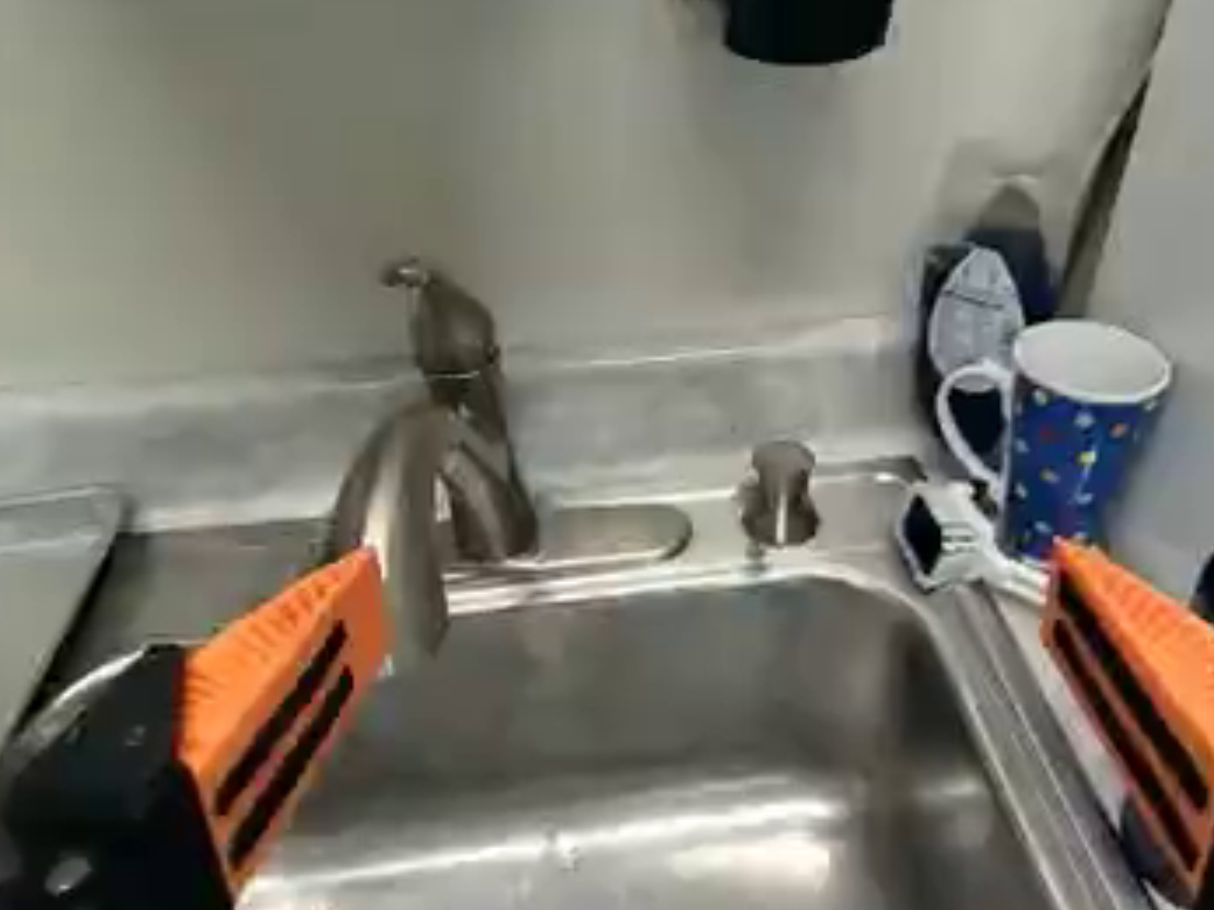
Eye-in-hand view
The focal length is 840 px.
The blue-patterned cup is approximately 0.134 meters in width.
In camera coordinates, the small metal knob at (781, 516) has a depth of 0.572 meters.
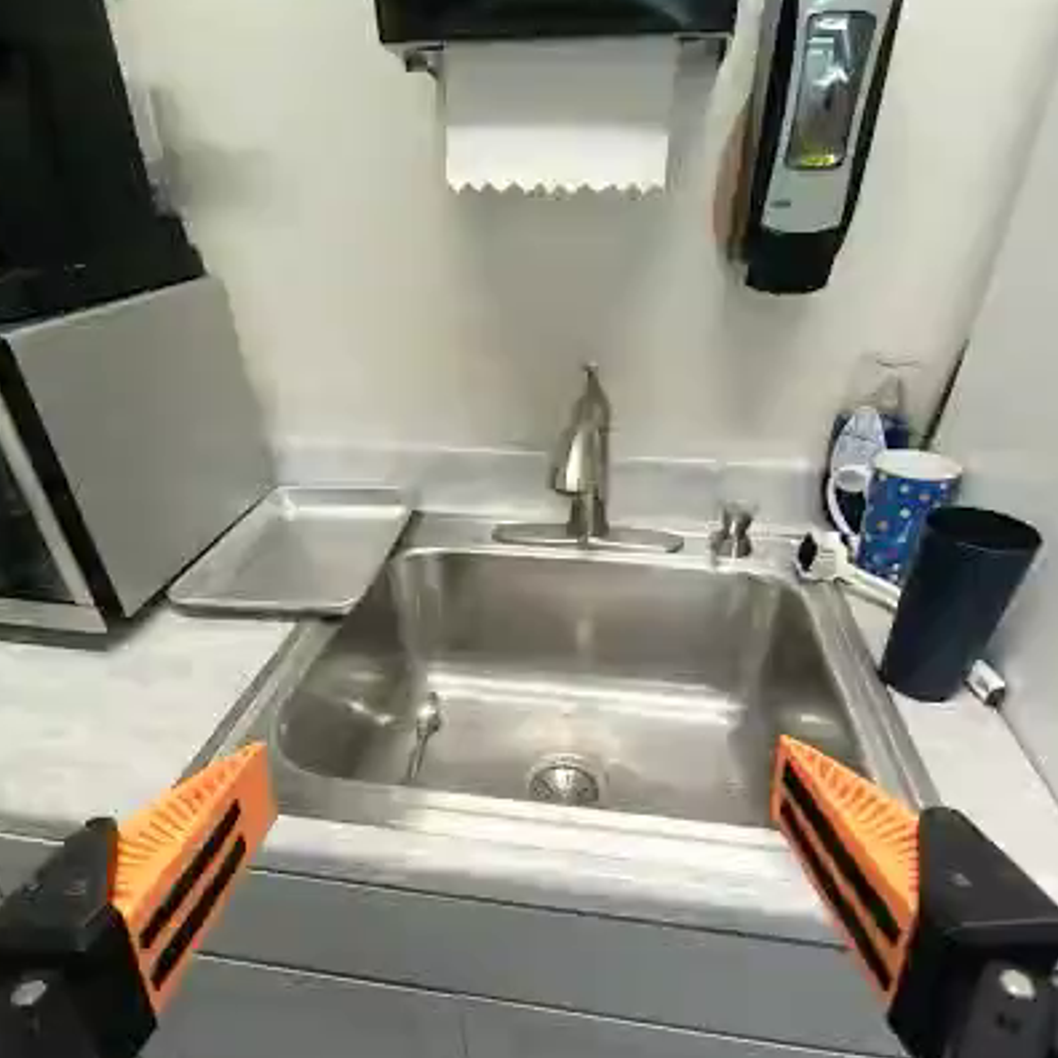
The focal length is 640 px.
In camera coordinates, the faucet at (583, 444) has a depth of 0.632 meters.
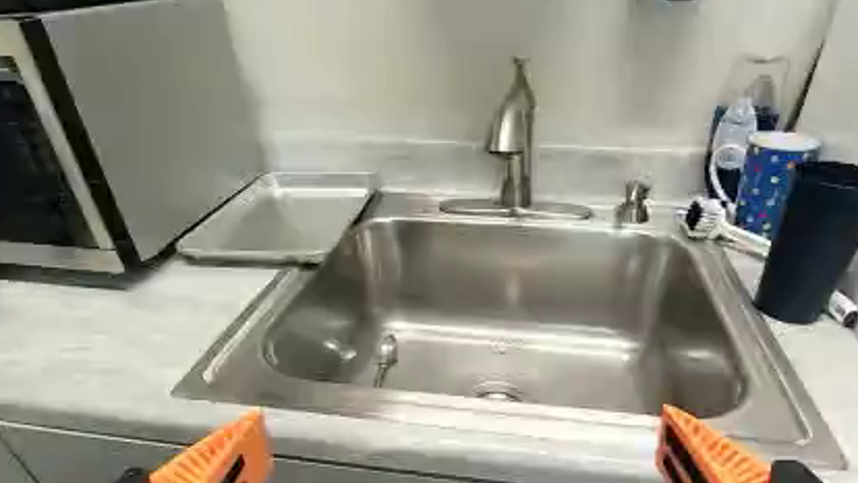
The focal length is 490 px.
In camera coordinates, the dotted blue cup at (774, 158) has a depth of 0.670 meters.
